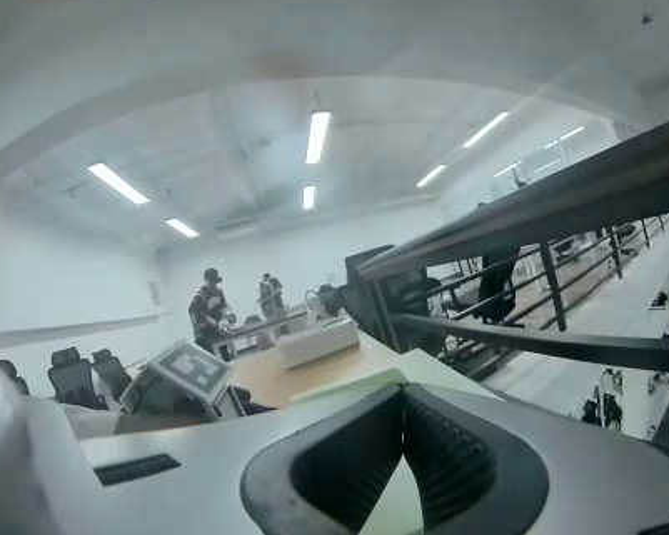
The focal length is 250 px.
Tell me the distance between the camera and pixel 292,377.
Answer: 29.6 inches
Tell me the distance between the camera and pixel 272,384.
Answer: 29.4 inches
Tell me the distance between the camera and pixel 501,279.
Answer: 67.0 inches
Tell me the distance between the camera and pixel 414,365.
Answer: 17.1 inches
Tell me the distance between the camera and pixel 524,340.
Answer: 15.5 inches
Tell me the distance between the camera and pixel 593,354.
Answer: 9.7 inches
Tell me the distance between the camera and pixel 541,350.
Answer: 13.8 inches
How much is the distance from pixel 524,340 to pixel 541,350?
Answer: 1.8 inches
